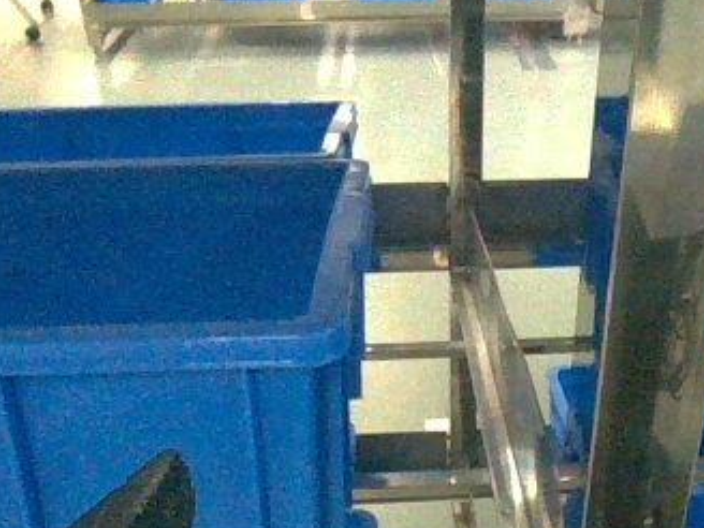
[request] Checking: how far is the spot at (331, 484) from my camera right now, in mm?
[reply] About 419 mm.
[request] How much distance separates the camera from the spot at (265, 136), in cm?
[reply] Depth: 96.4 cm.
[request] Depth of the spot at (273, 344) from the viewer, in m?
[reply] Maybe 0.361 m.
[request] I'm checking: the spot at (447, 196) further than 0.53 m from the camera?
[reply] Yes
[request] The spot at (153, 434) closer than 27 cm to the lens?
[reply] No
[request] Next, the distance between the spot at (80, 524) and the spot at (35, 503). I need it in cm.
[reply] Close to 34.1 cm.
